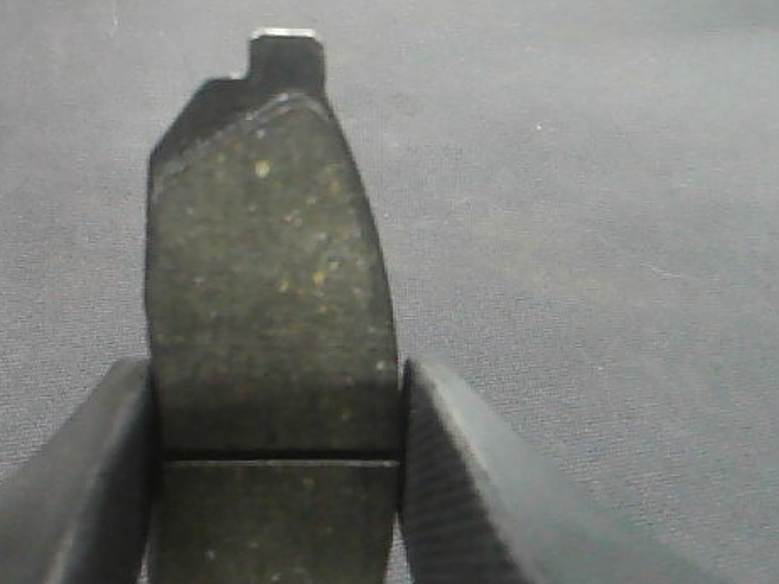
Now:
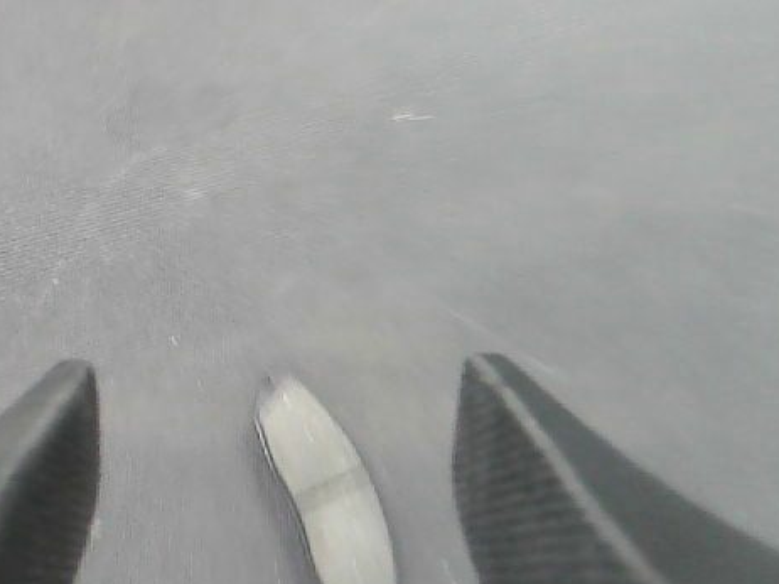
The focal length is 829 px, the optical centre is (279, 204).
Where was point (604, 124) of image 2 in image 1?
[697, 150]
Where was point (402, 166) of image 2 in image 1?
[549, 150]
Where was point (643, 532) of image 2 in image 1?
on the gripper
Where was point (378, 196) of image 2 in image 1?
[533, 163]
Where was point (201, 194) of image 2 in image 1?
[403, 143]
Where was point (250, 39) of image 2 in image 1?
[433, 70]
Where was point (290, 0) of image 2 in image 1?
[460, 54]
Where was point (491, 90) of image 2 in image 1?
[611, 120]
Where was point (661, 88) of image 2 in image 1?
[738, 138]
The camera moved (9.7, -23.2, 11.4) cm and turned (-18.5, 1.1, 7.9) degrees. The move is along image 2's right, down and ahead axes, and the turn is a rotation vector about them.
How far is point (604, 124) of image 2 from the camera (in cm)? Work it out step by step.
Match in image 1: (697, 150)
Lens distortion: small
Corrected for the turn = (697, 150) rotated by (18.5, -1.1, -7.9) degrees = (682, -195)
Disparity in y = -195 − 124 = -319 px
Pixels from centre = -195 − 204 = -399 px
Depth = (focal length × move down − pixels from centre × move ahead) / disparity = (829 × (-23.2) − (-399) × 11.4) / (-319) = (-19232.8 − (-4548.6)) / (-319) = -14684.2 / (-319) = 46.0 cm
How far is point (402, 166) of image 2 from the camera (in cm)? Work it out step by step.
Match in image 1: (549, 150)
Lens distortion: small
Corrected for the turn = (549, 150) rotated by (18.5, -1.1, -7.9) degrees = (523, -173)
Disparity in y = -173 − 166 = -339 px
Pixels from centre = -173 − 204 = -377 px
Depth = (focal length × move down − pixels from centre × move ahead) / disparity = (829 × (-23.2) − (-377) × 11.4) / (-339) = (-19232.8 − (-4297.8)) / (-339) = -14935 / (-339) = 44.1 cm
